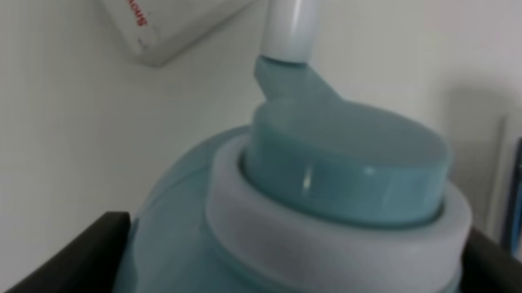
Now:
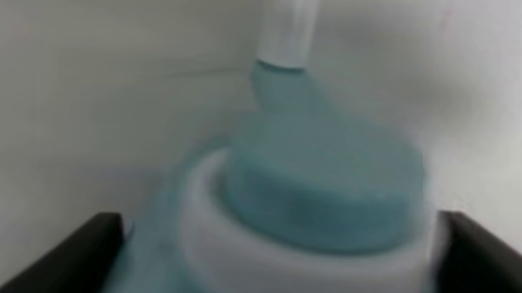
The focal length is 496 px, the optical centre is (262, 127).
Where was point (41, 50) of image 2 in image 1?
[195, 119]
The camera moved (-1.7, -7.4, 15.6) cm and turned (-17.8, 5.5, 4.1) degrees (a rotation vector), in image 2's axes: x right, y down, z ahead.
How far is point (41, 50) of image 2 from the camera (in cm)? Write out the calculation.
Match in image 1: (195, 119)
Lens distortion: small
Corrected for the turn = (195, 119) rotated by (17.8, -5.5, -4.1) degrees = (134, -36)
Shift in x = 134 - 41 = 93 px
Pixels from centre = 134 - 262 = -128 px
Depth = (focal length * move right - pixels from centre * move ahead) / shift = (496 * (-1.7) - (-128) * 15.6) / 93 = (-843.2 - (-1996.8)) / 93 = 1153.6 / 93 = 12.4 cm
